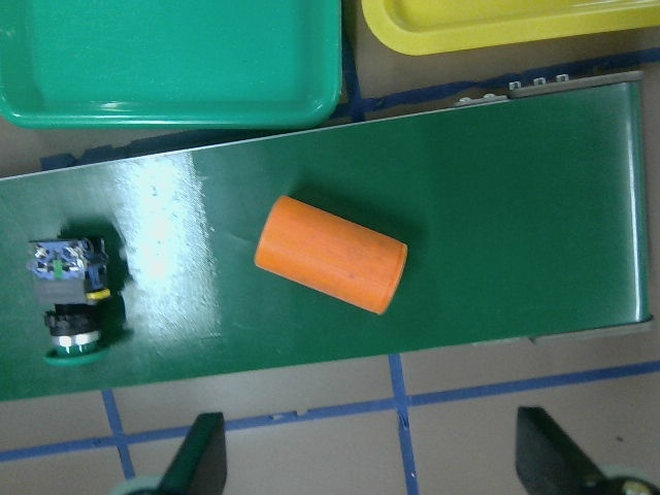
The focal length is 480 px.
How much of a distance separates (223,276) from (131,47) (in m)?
0.187

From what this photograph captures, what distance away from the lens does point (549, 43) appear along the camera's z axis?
0.344m

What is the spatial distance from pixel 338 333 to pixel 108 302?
155mm

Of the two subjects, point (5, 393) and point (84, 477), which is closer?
point (5, 393)

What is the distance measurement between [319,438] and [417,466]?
3.45 inches

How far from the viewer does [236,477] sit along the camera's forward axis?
1.380 ft

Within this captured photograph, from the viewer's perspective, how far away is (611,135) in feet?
0.939

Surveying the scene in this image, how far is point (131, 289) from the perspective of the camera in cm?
31.8

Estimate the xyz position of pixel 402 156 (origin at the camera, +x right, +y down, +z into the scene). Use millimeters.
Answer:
(43, -56, 294)

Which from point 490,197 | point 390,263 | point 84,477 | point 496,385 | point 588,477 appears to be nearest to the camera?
point 588,477

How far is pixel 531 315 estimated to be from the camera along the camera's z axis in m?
0.307

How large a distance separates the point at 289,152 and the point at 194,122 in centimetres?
8.6

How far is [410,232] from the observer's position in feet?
0.993

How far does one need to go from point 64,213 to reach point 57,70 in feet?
0.408

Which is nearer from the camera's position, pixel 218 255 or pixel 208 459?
pixel 208 459

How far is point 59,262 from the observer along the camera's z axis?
298 mm

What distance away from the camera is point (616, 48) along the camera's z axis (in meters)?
0.343

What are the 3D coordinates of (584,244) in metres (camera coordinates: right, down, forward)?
(0.157, -0.002, 0.298)

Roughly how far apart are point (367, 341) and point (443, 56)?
212 millimetres

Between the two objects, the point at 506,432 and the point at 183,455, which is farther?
the point at 506,432

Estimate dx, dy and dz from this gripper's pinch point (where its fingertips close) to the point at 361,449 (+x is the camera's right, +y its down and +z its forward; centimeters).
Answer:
(1.3, 11.5, 25.1)

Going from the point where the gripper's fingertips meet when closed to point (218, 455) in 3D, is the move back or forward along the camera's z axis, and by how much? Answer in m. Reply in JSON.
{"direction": "back", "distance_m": 0.023}

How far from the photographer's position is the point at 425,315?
310mm

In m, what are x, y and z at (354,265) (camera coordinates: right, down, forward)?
(0.013, 0.010, 0.276)

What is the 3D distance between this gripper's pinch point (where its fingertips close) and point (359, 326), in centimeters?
15.4

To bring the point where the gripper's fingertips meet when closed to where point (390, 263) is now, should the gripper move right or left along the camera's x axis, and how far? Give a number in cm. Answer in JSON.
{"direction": "right", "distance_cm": 2.2}

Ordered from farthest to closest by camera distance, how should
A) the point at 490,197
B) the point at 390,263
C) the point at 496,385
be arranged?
the point at 496,385 > the point at 490,197 > the point at 390,263
